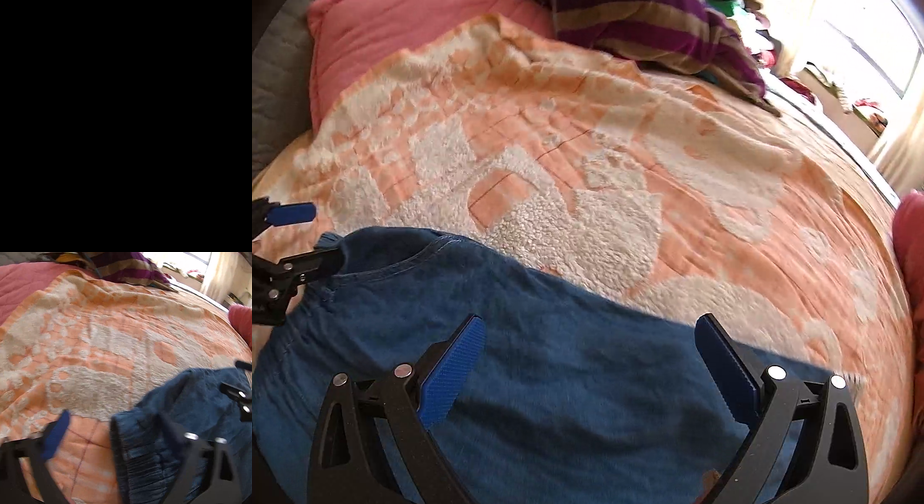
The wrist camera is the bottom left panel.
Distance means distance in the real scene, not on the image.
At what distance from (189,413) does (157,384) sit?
0.06m

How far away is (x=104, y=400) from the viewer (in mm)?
142

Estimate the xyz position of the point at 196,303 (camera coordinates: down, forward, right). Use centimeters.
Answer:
(-46.6, 54.5, 46.3)

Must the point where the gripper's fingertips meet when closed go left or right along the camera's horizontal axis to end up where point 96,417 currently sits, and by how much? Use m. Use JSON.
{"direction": "left", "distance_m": 0.020}

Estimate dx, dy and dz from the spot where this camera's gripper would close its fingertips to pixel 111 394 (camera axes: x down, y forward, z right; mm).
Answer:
(-17, 19, -4)

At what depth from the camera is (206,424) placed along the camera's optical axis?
11.6 cm

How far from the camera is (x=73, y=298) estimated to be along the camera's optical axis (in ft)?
0.72

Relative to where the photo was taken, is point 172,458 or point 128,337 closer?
point 172,458

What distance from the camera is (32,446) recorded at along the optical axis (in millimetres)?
53

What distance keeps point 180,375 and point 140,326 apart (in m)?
0.15

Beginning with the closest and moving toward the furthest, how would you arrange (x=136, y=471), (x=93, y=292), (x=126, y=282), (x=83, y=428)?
(x=136, y=471) < (x=83, y=428) < (x=93, y=292) < (x=126, y=282)

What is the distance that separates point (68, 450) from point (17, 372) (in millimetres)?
137

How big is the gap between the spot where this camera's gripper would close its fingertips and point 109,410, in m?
0.01

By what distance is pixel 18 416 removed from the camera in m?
0.10

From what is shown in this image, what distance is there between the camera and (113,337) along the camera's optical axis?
0.681ft

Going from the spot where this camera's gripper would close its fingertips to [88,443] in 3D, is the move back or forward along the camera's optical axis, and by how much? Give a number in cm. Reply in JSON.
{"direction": "back", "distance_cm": 2.0}

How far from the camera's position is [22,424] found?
3.90 inches

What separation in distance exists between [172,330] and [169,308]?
11.1 cm

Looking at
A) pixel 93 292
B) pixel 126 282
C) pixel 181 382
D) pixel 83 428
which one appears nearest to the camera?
pixel 83 428

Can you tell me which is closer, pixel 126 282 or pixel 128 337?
pixel 128 337

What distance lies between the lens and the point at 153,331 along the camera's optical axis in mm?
243

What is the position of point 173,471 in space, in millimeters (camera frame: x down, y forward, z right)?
(93, 84, 51)

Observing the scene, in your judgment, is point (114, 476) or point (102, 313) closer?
point (114, 476)

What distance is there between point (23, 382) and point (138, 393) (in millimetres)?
166

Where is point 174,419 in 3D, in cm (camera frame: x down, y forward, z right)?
(4.5, 12.0, 5.6)

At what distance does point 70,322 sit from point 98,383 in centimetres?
16.2

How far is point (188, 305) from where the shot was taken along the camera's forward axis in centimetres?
36.6
